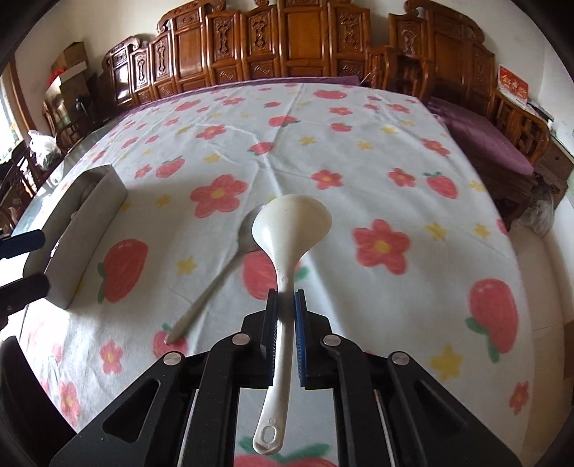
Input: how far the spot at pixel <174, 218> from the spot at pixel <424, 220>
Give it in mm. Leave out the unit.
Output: 267
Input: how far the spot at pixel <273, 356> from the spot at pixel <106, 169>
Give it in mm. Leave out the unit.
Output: 347
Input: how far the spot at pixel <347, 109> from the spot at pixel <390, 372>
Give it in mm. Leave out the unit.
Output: 437
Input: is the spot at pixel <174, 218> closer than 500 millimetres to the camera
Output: Yes.
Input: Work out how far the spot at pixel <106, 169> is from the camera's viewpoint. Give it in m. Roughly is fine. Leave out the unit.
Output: 0.24
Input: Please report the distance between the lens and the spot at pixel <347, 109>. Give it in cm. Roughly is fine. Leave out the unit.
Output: 36
